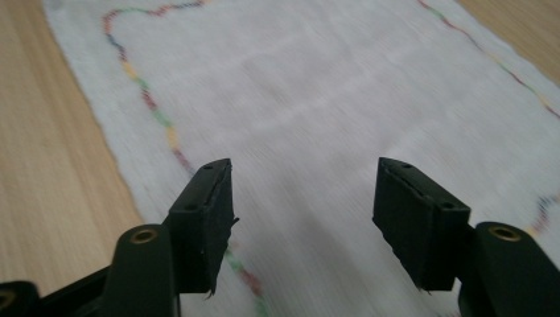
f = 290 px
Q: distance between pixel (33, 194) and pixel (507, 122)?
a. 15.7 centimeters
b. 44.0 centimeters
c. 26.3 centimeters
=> c
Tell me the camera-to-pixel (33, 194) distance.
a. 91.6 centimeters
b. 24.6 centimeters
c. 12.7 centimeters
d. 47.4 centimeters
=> c
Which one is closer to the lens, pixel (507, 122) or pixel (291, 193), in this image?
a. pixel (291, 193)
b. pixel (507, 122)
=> a
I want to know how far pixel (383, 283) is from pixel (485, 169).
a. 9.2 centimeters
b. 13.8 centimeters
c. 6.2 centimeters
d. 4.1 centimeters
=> a
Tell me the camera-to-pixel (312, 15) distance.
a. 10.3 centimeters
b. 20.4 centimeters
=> b
